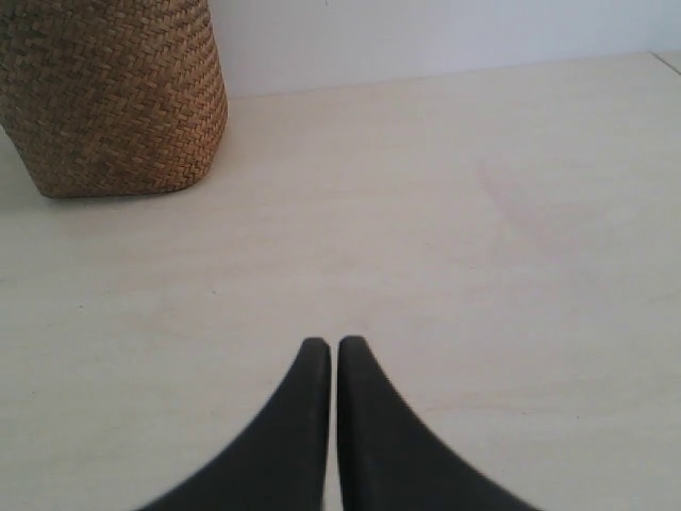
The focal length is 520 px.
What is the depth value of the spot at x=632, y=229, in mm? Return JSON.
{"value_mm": 384}
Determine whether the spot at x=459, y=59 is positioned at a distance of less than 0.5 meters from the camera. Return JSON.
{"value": false}
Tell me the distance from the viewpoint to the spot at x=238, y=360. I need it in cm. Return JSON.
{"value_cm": 33.1}
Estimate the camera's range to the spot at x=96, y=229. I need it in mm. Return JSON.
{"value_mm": 470}
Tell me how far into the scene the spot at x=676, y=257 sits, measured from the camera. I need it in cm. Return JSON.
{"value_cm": 35.6}
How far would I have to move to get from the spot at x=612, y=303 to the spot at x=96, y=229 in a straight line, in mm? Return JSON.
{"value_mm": 413}
